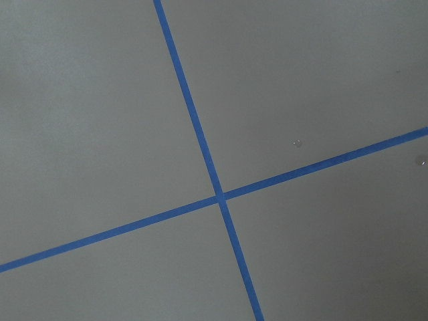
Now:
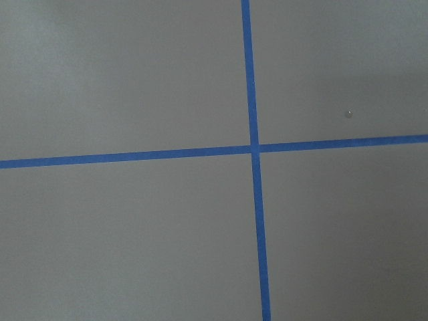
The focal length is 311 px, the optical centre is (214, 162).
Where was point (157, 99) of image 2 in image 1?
[123, 175]
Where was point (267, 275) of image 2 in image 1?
[261, 313]
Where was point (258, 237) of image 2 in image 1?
[244, 279]
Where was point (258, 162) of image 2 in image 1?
[227, 209]
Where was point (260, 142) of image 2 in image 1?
[224, 190]
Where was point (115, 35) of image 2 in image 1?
[73, 128]
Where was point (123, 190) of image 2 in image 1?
[114, 264]
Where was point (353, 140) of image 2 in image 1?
[308, 166]
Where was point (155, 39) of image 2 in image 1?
[108, 122]
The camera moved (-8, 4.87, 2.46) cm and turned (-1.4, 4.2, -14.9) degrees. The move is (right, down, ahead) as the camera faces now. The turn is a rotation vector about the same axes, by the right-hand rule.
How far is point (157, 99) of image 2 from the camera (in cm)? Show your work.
Match in image 1: (123, 175)
Lens distortion: small
Corrected for the turn = (123, 175) rotated by (1.4, -4.2, 14.9) degrees = (99, 140)
Shift in x = 99 - 157 = -58 px
Pixels from centre = 99 - 214 = -115 px
Depth = (focal length * move right - pixels from centre * move ahead) / shift = (311 * (-8) - (-115) * 2.46) / (-58) = (-2488 - (-282.9)) / (-58) = -2205.1 / (-58) = 38.0 cm
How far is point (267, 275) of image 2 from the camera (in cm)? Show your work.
Match in image 1: (261, 313)
Lens distortion: small
Corrected for the turn = (261, 313) rotated by (1.4, -4.2, 14.9) degrees = (199, 307)
Shift in x = 199 - 267 = -68 px
Pixels from centre = 199 - 214 = -15 px
Depth = (focal length * move right - pixels from centre * move ahead) / shift = (311 * (-8) - (-15) * 2.46) / (-68) = (-2488 - (-36.9)) / (-68) = -2451.1 / (-68) = 36.0 cm
